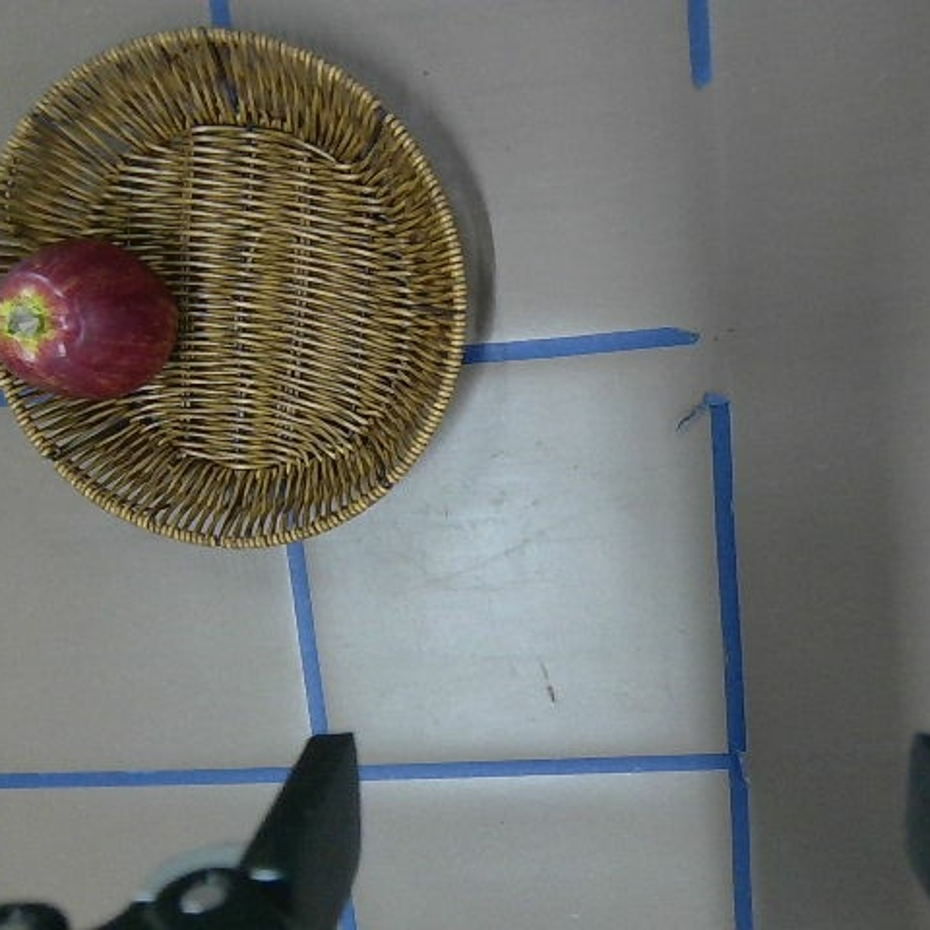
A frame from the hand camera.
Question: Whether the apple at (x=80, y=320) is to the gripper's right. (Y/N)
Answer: N

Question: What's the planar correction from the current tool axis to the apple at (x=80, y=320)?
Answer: left: 0.229 m, up: 0.050 m

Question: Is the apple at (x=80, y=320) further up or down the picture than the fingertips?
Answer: up

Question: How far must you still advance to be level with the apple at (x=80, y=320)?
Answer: 0.258 m

